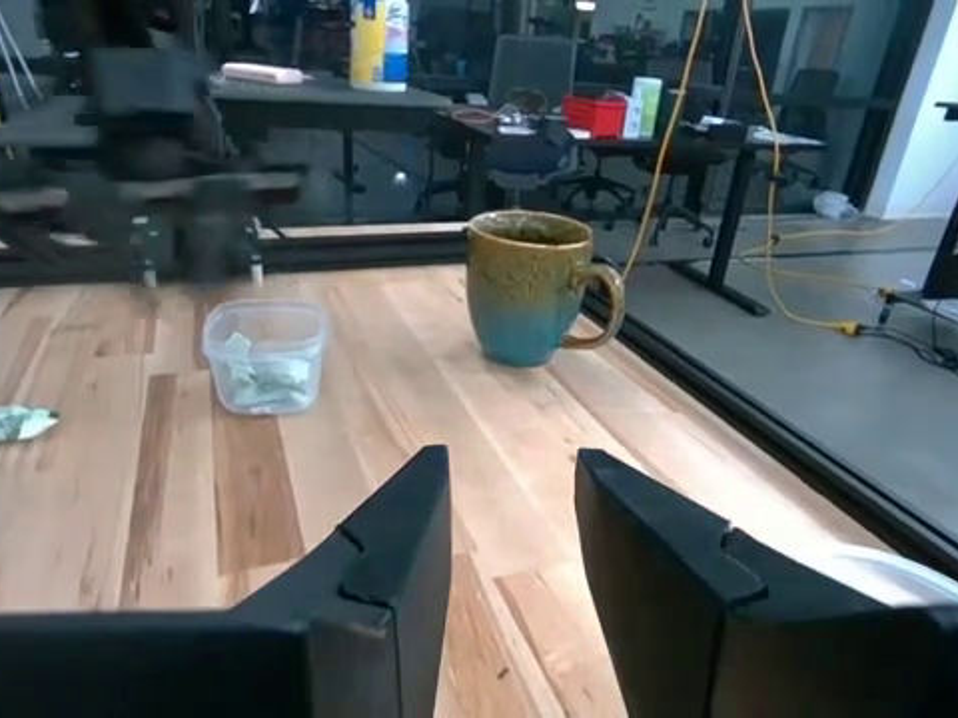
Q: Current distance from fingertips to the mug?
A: 15.4 in
